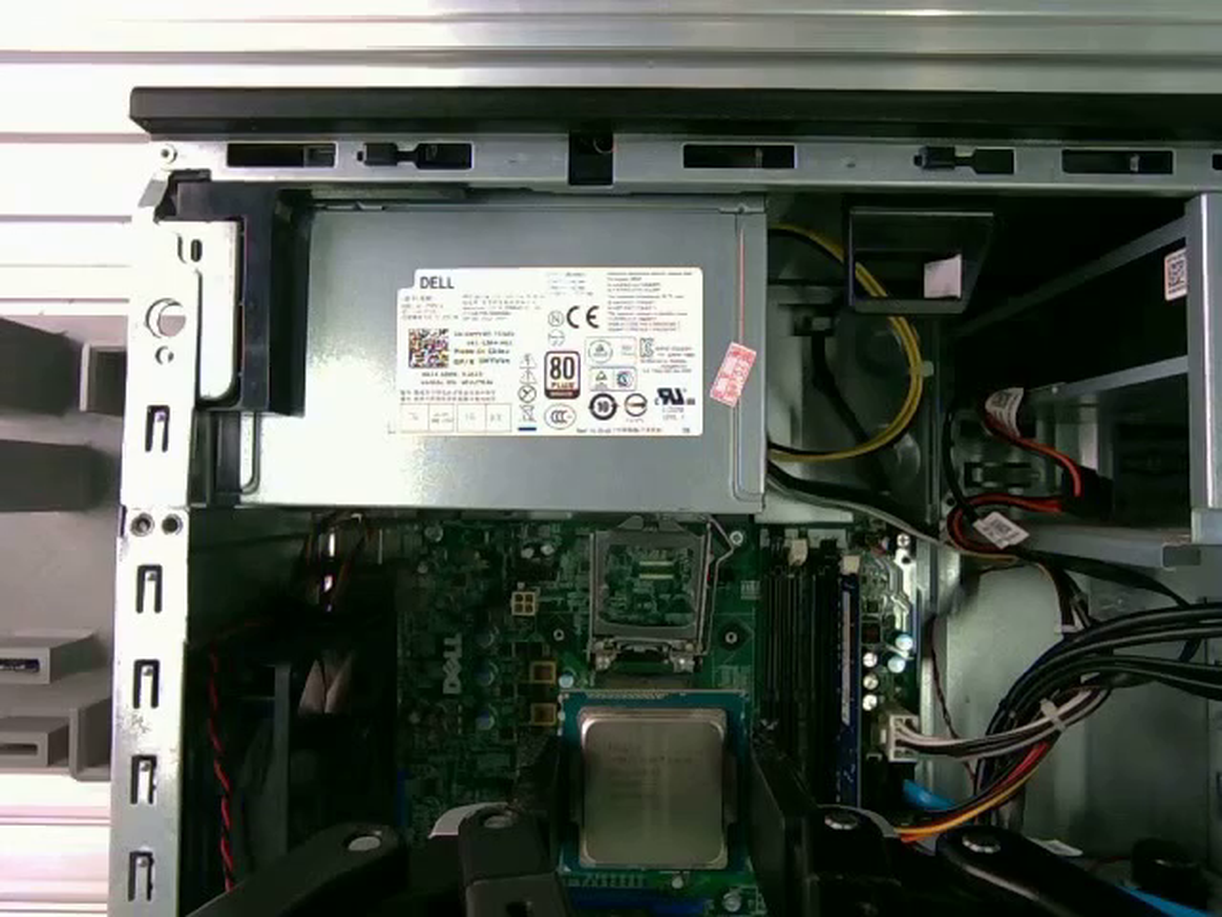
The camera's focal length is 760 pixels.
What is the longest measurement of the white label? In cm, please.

Approx. 7.7 cm

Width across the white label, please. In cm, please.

Approx. 4.3 cm

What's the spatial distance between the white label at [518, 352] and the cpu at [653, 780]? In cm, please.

Approx. 10.5 cm

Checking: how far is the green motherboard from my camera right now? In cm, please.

Approx. 33.0 cm

